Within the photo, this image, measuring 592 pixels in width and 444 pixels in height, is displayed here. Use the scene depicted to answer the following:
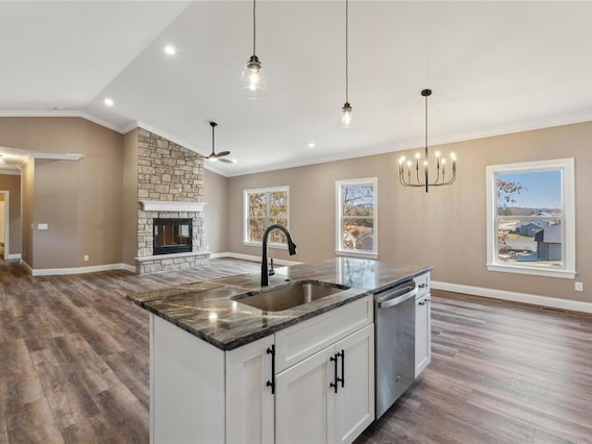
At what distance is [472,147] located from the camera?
5.25m

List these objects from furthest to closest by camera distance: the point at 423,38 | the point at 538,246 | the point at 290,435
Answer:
1. the point at 538,246
2. the point at 423,38
3. the point at 290,435

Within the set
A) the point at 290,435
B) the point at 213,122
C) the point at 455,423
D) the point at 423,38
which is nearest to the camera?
the point at 290,435

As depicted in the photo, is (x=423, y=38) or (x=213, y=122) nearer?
(x=423, y=38)

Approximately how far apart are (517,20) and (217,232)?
8434 mm

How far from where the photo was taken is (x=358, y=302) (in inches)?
71.2

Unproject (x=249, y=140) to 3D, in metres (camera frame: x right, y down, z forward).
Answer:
(-1.05, -1.85, 6.80)

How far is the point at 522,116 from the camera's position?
15.0 ft

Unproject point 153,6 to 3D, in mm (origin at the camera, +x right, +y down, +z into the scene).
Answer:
(-1572, -2374, 3299)

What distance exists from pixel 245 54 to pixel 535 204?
4.87 meters

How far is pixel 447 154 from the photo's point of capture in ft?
18.1

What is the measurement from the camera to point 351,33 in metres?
3.40

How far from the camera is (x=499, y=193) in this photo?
5.07 meters

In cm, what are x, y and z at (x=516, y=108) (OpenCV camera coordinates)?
(315, -162, 439)

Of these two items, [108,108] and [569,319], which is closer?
[569,319]

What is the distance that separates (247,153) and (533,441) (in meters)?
7.08

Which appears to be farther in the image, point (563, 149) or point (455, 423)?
point (563, 149)

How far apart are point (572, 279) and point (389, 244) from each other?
2757 millimetres

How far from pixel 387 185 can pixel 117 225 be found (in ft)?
21.8

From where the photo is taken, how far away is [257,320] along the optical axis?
1317 mm

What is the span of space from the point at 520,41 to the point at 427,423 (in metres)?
3.72

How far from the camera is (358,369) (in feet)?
5.86

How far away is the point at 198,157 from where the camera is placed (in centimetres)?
817
